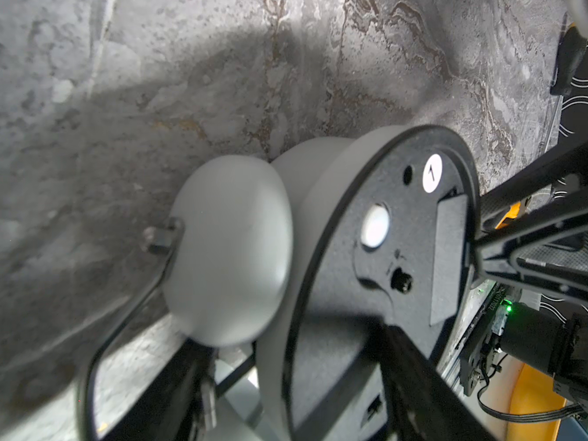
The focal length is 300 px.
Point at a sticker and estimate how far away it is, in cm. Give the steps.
Location: (433, 169)
Edge pixels: (428, 192), (435, 153)
Size in pixels = √((435 - 428)² + (192 - 153)²) = 40 px
Real size ≈ 1.3 cm
Distance from the camera = focal length × real size / size in pixels = 300 × 1.3 / 40 = 9.8 cm
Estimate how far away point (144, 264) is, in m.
0.093
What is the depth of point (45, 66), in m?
0.071
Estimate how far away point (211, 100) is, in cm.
9.8
